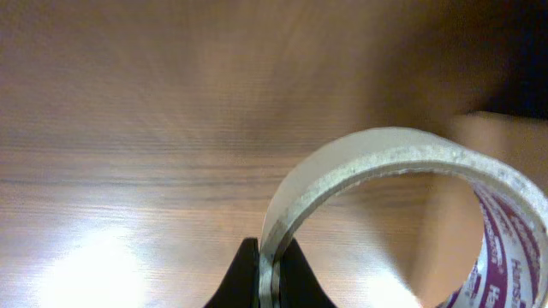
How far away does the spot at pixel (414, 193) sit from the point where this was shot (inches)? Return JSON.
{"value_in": 6.6}
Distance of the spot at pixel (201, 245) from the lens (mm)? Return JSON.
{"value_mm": 177}
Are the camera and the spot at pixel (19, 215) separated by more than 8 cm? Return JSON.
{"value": true}
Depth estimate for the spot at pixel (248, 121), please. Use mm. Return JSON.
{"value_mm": 157}
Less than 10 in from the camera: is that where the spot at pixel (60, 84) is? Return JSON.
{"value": true}
